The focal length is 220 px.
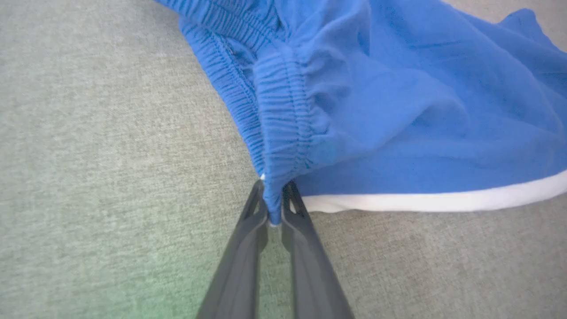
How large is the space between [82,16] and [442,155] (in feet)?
0.794

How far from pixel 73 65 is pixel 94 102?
3.3 centimetres

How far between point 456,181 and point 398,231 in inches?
1.77

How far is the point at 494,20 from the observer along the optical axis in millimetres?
201

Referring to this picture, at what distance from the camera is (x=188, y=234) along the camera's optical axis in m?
0.096

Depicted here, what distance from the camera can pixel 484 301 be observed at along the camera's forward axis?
0.353 ft

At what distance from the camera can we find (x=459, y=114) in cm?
11.9

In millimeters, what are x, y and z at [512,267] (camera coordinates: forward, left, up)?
(115, -131, -55)

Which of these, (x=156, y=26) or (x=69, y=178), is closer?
(x=69, y=178)

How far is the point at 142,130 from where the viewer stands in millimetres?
109

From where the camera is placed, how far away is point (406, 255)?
0.355 ft

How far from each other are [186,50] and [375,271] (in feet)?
0.536

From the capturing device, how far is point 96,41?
0.127 m

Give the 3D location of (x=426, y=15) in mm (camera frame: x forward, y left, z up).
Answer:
(130, -91, 97)

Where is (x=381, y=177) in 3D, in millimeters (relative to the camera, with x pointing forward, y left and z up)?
(112, -51, -3)

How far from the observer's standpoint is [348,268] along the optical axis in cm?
10.2

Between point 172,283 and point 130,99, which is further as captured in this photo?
point 130,99

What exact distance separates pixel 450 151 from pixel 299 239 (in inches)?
4.08

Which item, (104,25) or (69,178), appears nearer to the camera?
(69,178)

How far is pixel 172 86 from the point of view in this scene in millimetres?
120

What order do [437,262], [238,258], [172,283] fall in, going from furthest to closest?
[437,262]
[172,283]
[238,258]

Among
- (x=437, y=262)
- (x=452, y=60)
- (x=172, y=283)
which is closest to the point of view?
(x=172, y=283)

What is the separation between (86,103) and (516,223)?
25.4 centimetres
